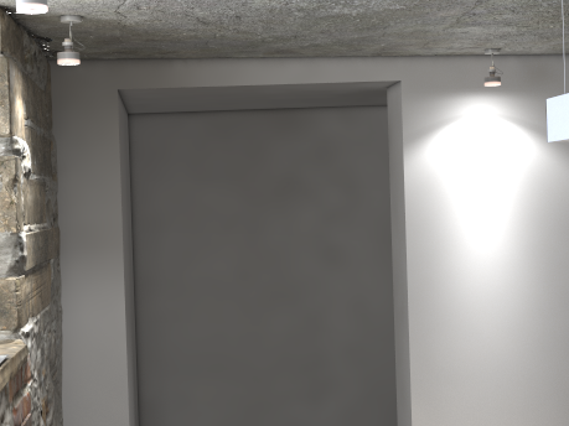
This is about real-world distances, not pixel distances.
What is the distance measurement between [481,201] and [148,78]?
1639 millimetres

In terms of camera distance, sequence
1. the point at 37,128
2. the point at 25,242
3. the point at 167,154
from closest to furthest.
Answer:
the point at 25,242
the point at 37,128
the point at 167,154

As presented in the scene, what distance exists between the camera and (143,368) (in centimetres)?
633

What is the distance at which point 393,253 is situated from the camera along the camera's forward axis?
539 centimetres

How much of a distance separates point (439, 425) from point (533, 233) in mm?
1010

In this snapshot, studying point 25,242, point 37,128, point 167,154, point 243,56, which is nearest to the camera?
point 25,242

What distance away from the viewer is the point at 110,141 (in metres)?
4.95

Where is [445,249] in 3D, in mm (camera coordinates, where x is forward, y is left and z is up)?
(5118, -756, -171)

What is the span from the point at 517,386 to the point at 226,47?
2095 mm

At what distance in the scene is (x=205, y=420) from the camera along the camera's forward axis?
637cm

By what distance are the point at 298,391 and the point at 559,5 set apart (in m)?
3.29

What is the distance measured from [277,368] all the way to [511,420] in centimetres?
168

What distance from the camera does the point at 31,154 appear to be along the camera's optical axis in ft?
13.4

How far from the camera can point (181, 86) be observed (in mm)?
4977

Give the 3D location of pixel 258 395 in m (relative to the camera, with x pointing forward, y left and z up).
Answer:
(6.40, 0.15, -1.06)

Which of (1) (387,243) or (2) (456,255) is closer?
(2) (456,255)

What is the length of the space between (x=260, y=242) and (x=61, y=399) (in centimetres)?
185

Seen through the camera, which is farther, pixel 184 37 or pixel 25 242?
pixel 184 37

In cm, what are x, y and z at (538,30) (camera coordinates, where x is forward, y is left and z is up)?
(438, -103, 74)

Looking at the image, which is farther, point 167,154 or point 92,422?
point 167,154

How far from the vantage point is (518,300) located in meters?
5.16

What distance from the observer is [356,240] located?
21.2ft

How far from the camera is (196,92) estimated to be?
17.2 ft
